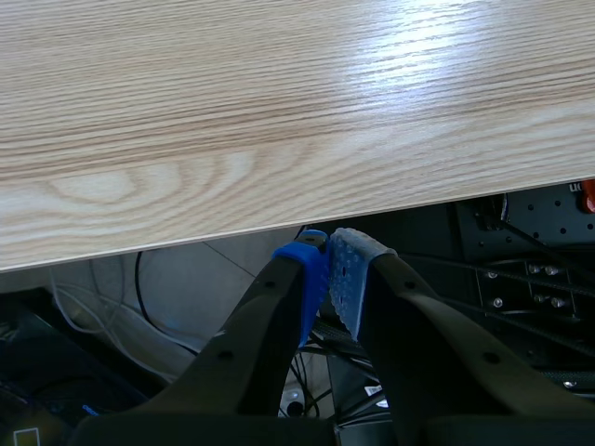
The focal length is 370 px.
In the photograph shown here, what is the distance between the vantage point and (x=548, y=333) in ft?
1.194

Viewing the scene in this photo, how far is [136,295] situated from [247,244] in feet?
0.962

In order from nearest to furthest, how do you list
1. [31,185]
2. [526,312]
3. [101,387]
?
[31,185] → [526,312] → [101,387]

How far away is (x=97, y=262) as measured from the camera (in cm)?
87.5

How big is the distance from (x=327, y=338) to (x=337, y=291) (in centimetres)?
27.0

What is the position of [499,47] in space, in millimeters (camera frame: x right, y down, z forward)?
(91, -84, 166)

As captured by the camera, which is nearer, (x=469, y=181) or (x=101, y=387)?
(x=469, y=181)

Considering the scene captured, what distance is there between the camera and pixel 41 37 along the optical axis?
0.160 metres

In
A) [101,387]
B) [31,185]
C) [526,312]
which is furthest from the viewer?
[101,387]

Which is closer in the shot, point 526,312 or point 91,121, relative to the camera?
point 91,121

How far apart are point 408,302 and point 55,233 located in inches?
5.90

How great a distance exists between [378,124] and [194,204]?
8.8 centimetres

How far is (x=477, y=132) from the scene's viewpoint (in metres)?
0.163

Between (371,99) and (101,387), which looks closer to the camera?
(371,99)

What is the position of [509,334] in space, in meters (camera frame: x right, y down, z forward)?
(0.217, 0.107, 0.375)

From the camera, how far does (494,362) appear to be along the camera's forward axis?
0.212 feet

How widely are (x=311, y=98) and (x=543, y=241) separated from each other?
0.337 meters

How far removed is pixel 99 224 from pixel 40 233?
0.025 meters

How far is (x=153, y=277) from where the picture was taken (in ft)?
2.874

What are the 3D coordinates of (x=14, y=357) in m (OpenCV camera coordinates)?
(-0.611, 0.271, 0.773)

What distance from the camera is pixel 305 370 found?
2.816ft

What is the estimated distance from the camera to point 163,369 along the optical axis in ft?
2.843

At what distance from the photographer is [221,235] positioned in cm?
15.8
